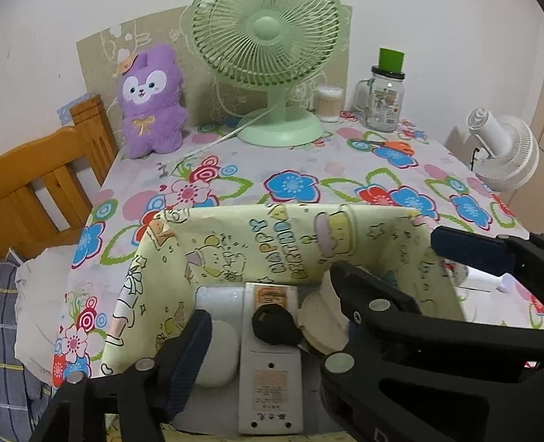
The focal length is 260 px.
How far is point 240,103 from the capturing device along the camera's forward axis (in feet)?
1.75

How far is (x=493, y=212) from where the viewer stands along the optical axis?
311 millimetres

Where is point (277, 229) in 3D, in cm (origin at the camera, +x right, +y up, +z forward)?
(0.4, -0.6, 17.6)

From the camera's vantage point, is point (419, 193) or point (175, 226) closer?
point (175, 226)

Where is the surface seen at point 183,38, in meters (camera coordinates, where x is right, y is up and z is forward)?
(-0.177, 0.372, 0.398)

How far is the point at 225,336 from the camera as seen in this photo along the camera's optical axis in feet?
0.58

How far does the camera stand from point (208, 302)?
0.21 meters

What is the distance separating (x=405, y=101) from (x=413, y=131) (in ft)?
0.54

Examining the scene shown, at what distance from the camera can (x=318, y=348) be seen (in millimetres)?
159

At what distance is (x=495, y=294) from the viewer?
0.679ft

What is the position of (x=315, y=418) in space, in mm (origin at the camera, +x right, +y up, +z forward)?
(28, -130, 131)

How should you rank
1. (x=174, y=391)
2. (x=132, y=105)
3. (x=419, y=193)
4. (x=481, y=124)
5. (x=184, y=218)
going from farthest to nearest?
1. (x=481, y=124)
2. (x=132, y=105)
3. (x=419, y=193)
4. (x=184, y=218)
5. (x=174, y=391)

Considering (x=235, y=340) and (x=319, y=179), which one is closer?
(x=235, y=340)

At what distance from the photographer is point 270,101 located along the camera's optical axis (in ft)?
1.45

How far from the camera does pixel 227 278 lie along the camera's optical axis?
0.692 feet

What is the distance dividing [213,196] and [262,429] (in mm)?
282

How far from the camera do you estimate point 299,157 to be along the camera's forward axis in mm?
408

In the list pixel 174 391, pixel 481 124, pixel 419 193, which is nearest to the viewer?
pixel 174 391

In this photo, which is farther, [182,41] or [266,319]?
[182,41]

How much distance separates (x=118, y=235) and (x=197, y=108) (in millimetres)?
346

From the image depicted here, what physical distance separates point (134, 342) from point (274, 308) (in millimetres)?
104

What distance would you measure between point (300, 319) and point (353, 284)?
0.324 feet

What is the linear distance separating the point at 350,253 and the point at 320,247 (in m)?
0.03
